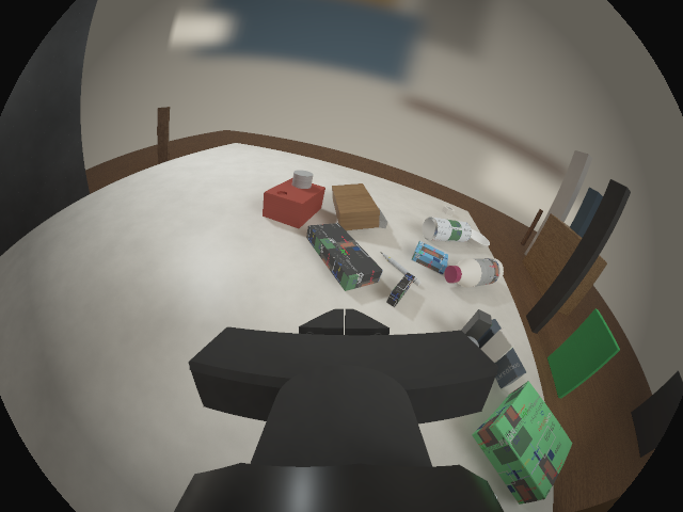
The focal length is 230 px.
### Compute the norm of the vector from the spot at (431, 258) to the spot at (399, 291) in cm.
13.7 centimetres

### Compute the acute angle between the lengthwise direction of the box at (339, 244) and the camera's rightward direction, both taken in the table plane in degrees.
60 deg

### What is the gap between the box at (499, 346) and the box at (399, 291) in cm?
13.4 centimetres

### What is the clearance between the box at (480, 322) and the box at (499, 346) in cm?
1.2 centimetres

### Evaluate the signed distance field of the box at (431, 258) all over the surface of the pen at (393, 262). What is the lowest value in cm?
4.5 centimetres

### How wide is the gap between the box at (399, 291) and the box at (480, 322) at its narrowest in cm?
10.0 centimetres

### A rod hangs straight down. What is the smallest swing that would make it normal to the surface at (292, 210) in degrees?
90 deg

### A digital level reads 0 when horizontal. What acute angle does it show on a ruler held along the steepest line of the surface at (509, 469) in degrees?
90 deg

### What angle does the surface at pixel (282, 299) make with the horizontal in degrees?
0 deg

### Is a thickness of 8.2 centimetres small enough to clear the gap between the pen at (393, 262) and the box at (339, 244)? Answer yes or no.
No

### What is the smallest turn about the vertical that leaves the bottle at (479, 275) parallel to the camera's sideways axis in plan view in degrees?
17 deg

